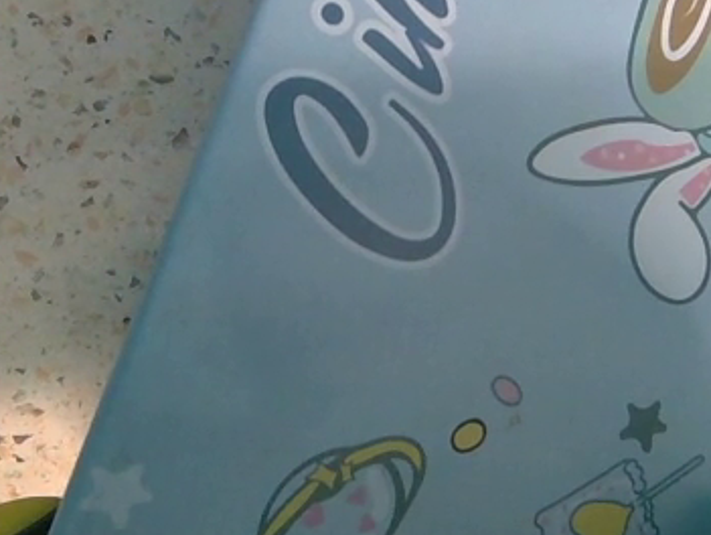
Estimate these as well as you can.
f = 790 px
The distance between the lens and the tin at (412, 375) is eight centimetres.
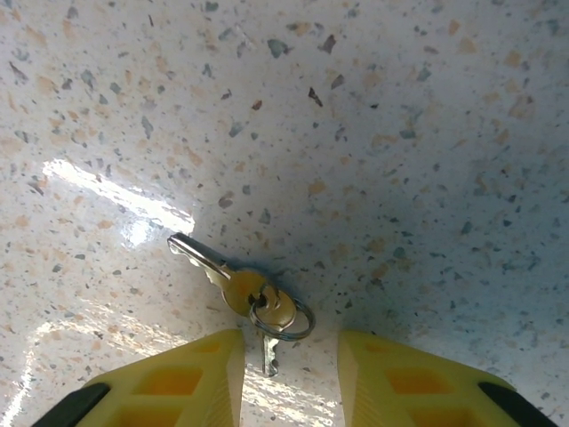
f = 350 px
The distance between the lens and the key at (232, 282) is nine centimetres.
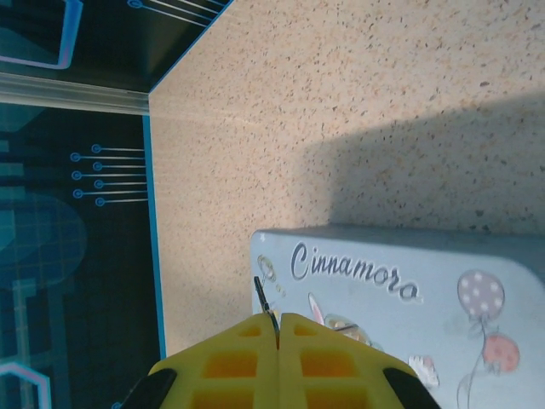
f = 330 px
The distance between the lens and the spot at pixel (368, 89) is twenty-four centimetres.
